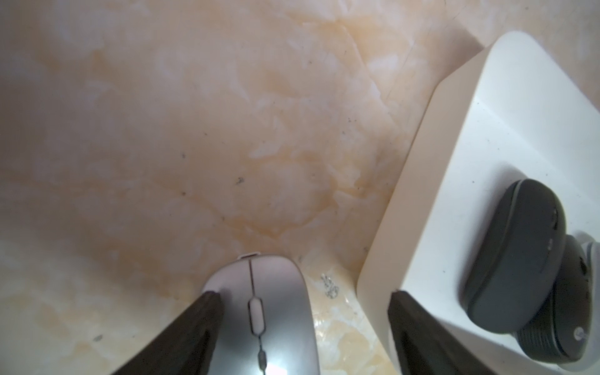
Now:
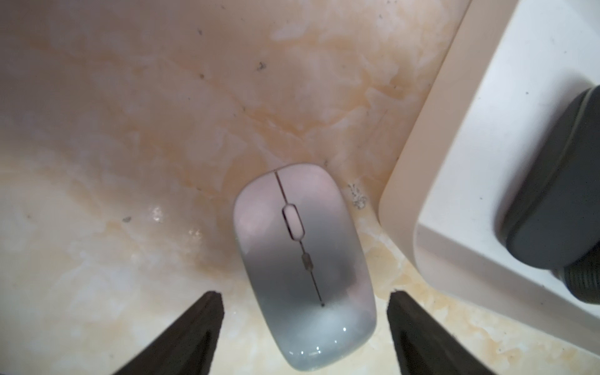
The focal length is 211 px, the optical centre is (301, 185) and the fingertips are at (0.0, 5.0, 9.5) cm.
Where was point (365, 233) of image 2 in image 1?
[338, 320]
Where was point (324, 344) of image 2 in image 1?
out of view
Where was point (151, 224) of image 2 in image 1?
[124, 340]
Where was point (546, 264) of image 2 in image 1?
[503, 329]
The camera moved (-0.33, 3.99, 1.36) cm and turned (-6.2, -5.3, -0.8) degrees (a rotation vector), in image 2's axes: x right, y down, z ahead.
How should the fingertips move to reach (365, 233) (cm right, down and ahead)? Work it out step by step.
Match in image 1: (338, 320)
Lens distortion: small, but non-square pixels can throw off triangulation
Estimated depth ≈ 12.7 cm
Right of the camera ≈ 3.9 cm
Down from the camera ≈ 2.7 cm
Offset = (right, down, depth) - fingertips = (3.9, 2.7, 12.7) - (0.0, 5.0, 9.5) = (3.9, -2.3, 3.2) cm
Would the fingertips close on that exact spot? no
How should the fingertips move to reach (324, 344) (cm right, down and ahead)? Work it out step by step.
Match in image 1: out of view, so can't triangulate
Estimated depth ≈ 8.9 cm
Right of the camera ≈ 1.0 cm
Down from the camera ≈ 6.3 cm
Offset = (right, down, depth) - fingertips = (1.0, 6.3, 8.9) - (0.0, 5.0, 9.5) = (1.0, 1.3, -0.6) cm
Would the fingertips close on that exact spot? yes
